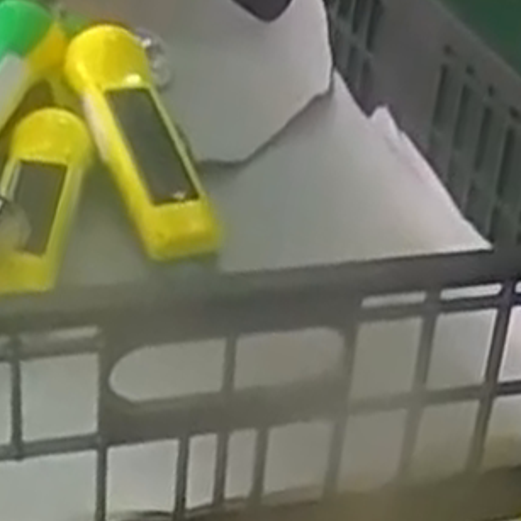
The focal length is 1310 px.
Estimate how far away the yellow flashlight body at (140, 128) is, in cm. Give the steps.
Edges: (90, 25), (190, 257)
Actual size ≈ 13.9 cm
Apparent size = √((190 − 90)² + (257 − 25)²) = 253 px
Distance from the camera = focal length × actual size / apparent size = 1310 × 13.9 / 253 = 72.0 cm
